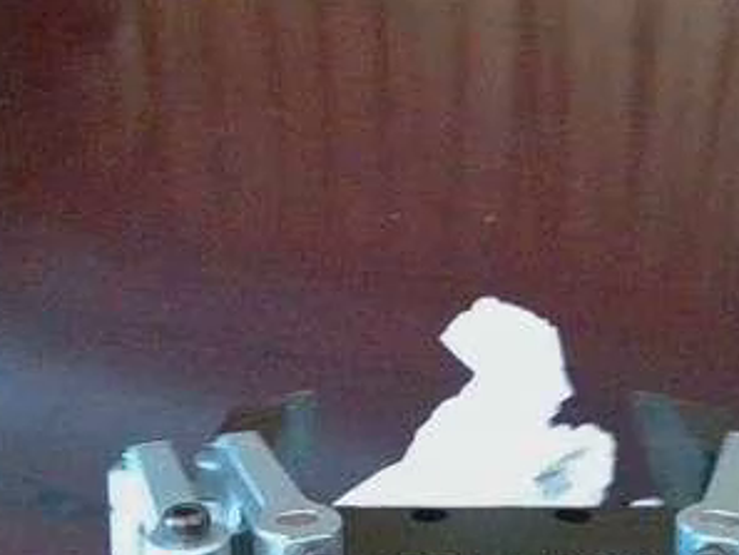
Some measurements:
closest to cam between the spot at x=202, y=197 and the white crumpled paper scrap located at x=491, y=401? The white crumpled paper scrap located at x=491, y=401 is in front.
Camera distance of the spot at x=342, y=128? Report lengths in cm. Its depth is about 36.5 centimetres.
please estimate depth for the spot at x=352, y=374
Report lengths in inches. 10.2 inches.
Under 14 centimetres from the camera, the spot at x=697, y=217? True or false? False.
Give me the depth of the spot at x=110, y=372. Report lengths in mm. Close to 267 millimetres.
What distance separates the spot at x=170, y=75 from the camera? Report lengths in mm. The spot at x=170, y=75 sits about 406 millimetres away.
